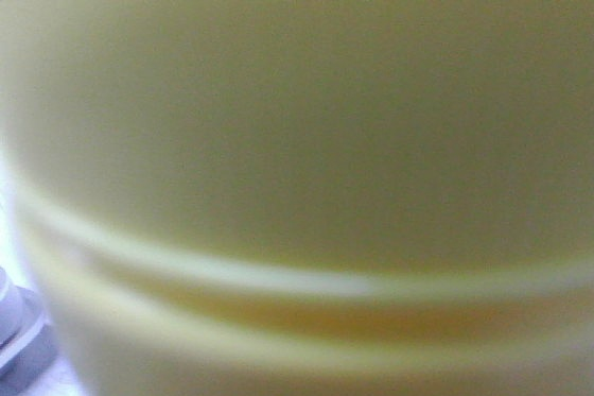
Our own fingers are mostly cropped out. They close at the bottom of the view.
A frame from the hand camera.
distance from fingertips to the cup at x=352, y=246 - 12.8 cm
